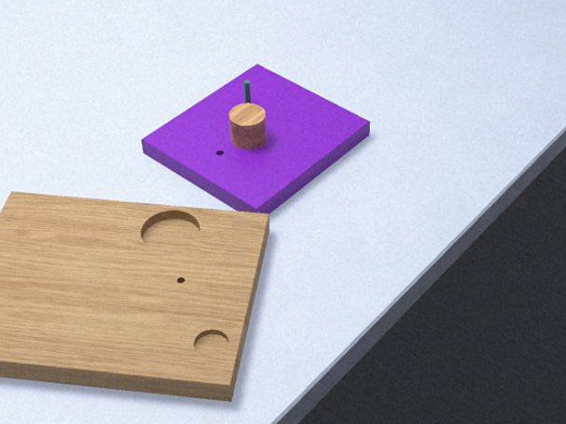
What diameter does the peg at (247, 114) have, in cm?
About 3.1 cm
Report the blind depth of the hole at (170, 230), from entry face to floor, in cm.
About 1.0 cm
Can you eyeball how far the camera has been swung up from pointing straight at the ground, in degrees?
About 46°
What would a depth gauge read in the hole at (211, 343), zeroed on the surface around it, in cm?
About 0.5 cm
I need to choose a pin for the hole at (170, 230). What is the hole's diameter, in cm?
About 4.6 cm
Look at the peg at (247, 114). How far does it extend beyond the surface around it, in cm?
About 2.6 cm
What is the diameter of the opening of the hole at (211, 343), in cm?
About 2.4 cm
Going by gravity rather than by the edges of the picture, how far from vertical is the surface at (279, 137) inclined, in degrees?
About 90°
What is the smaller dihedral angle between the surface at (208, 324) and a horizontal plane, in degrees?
About 1°
